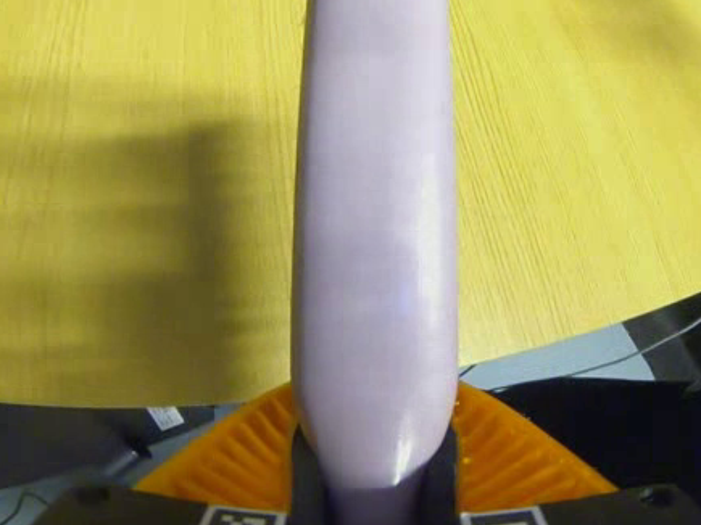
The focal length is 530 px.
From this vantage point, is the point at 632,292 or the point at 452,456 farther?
the point at 632,292

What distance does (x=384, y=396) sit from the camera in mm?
108

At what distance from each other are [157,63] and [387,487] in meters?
0.271

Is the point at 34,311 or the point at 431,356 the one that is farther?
the point at 34,311

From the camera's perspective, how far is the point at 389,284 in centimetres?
11.0

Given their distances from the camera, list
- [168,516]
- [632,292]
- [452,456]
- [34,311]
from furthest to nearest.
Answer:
[632,292]
[34,311]
[452,456]
[168,516]

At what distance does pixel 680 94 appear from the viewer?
0.387 metres

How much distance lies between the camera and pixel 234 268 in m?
0.251

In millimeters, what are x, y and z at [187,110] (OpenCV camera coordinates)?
(-91, -92, 262)

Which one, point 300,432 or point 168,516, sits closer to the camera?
point 168,516

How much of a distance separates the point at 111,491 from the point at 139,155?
213 mm

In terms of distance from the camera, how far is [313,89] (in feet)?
0.380

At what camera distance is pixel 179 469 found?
0.102 m

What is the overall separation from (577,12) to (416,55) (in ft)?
1.234

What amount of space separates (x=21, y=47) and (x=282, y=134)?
17.8 cm

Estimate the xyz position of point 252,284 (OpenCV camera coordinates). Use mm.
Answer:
(-48, 13, 251)

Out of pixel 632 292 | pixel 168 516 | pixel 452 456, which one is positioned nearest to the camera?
pixel 168 516

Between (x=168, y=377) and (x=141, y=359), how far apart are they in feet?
0.052

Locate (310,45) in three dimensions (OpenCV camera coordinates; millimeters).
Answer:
(-11, -61, 118)

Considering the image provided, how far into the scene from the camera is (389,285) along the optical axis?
110 millimetres

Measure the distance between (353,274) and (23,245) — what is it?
19.9 centimetres

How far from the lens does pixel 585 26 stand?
1.223 feet

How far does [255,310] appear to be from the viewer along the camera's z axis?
0.249 metres
